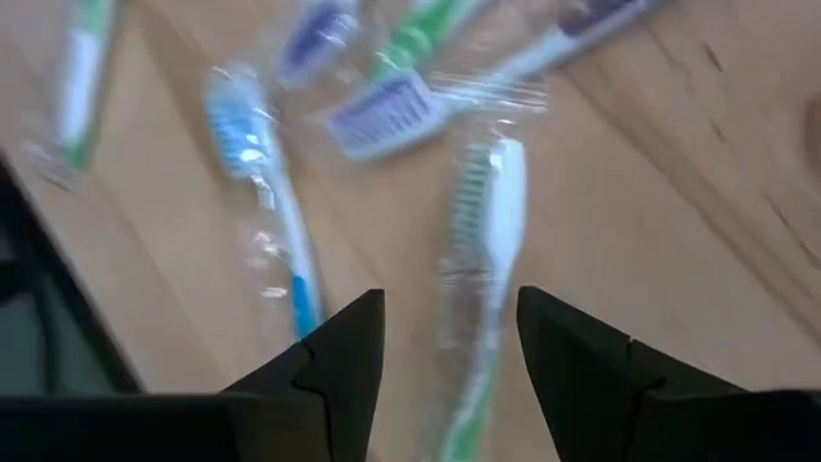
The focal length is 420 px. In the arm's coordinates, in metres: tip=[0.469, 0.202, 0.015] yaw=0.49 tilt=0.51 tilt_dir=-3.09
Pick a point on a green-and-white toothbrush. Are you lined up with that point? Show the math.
Green-and-white toothbrush: pixel (488, 268)
Spot straight below the gripper: (475, 288)
Error right in the image ≈ 0.003 m
Error up in the image ≈ 0.006 m
Image right, in the arm's axes = (cos(yaw), sin(yaw)) = (cos(0.49), sin(0.49)) = (0.882, 0.471)
Image up, in the arm's axes = (-sin(yaw), cos(yaw)) = (-0.471, 0.882)
Move = error right × image right + error up × image up = 0.003 × (0.882, 0.471) + 0.006 × (-0.471, 0.882) = (0.000, 0.007) m
New position = tip + move = (0.469, 0.202) + (0.000, 0.007) = (0.469, 0.209) m
Distance to move = √(0.000² + 0.007²) = 0.007 m
Lined up (within 0.02 m)? 0.007 < 0.02, so yes
